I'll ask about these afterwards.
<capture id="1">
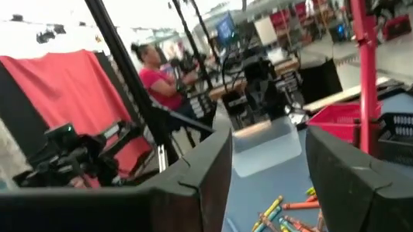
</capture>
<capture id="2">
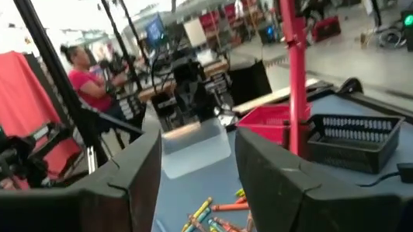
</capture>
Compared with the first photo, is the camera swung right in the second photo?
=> yes
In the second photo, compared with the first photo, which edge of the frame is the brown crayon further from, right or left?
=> right
